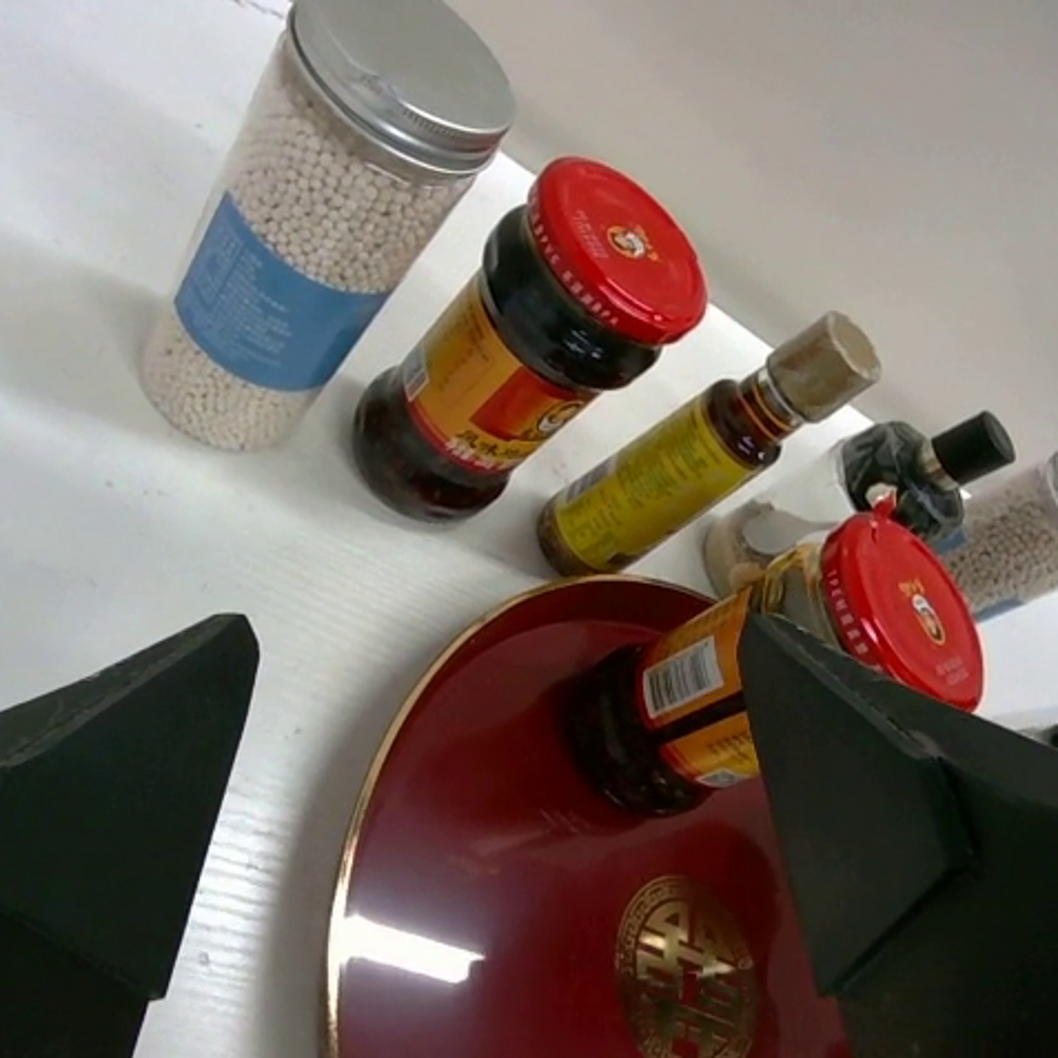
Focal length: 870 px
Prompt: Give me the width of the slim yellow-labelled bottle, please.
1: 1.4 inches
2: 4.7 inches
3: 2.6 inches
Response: 1

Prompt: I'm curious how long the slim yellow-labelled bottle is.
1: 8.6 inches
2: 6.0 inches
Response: 2

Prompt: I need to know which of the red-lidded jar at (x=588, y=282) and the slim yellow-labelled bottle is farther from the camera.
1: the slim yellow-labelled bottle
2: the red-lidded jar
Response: 1

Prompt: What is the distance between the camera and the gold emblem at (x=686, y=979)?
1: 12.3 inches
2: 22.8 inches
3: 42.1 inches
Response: 1

